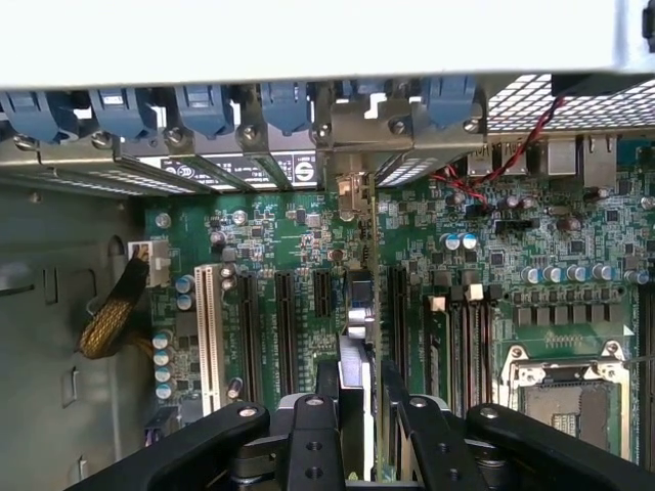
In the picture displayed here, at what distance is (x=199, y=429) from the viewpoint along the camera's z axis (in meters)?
0.091

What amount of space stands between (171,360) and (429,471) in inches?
7.13

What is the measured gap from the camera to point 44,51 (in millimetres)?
66

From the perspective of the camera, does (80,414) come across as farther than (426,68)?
Yes

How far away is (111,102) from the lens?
0.311 ft

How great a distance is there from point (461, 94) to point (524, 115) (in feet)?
0.226

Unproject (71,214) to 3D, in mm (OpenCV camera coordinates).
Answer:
(-107, -15, 166)

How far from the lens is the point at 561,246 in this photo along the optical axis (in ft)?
0.734

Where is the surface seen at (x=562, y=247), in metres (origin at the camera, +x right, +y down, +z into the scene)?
(0.132, -0.002, 0.224)

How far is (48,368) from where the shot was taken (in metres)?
0.150

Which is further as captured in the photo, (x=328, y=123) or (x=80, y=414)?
(x=80, y=414)

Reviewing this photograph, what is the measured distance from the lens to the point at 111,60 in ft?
0.220

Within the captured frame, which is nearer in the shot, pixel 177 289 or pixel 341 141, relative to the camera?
pixel 341 141

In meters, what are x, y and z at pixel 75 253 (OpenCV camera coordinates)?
(-0.106, 0.001, 0.169)

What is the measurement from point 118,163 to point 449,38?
0.093 m

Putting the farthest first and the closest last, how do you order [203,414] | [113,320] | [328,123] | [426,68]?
[203,414], [113,320], [328,123], [426,68]

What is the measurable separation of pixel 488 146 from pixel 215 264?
0.504 feet

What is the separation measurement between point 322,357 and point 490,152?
0.460 feet

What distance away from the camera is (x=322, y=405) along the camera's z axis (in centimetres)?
10.5

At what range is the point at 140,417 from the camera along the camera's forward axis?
214mm

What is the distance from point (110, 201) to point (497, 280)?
0.208 metres

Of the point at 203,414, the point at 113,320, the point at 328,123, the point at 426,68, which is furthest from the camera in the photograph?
the point at 203,414

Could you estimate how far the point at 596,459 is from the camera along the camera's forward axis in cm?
7.8
